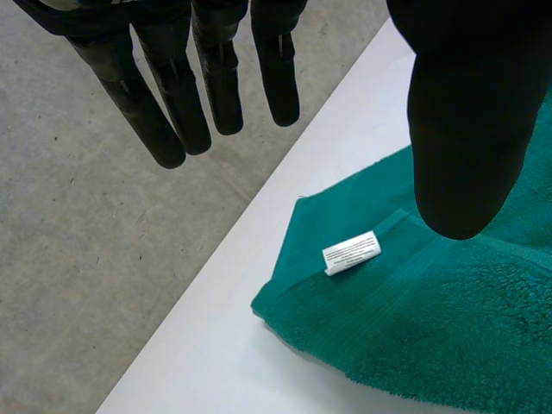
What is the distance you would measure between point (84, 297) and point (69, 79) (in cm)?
34.6

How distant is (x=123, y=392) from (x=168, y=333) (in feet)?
0.353

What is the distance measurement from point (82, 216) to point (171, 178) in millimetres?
155

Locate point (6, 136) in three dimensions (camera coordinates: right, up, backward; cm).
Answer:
(-39.6, 10.7, -49.1)

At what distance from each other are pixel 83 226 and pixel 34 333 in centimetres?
17.4

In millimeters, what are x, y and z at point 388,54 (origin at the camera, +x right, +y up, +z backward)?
(219, 305, -661)

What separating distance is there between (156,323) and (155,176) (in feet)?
0.848

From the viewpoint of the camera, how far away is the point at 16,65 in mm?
496

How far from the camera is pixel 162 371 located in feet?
1.585

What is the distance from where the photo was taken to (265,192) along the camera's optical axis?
66.0 centimetres

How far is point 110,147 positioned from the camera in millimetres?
558

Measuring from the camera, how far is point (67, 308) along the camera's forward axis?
53.1cm

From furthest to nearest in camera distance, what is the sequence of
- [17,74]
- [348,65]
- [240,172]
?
1. [348,65]
2. [240,172]
3. [17,74]

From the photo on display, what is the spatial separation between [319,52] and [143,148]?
17.72 inches

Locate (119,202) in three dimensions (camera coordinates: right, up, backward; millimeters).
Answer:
(-264, 13, -566)

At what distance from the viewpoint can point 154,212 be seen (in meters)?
0.594

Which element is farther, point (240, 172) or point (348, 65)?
point (348, 65)

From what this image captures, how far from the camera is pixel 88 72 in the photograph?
1.775 ft

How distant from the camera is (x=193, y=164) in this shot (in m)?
0.627

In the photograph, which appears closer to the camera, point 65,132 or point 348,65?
point 65,132

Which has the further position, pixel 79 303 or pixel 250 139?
pixel 250 139

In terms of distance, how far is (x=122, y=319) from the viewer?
0.568 m

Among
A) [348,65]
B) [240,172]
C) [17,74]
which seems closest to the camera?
[17,74]
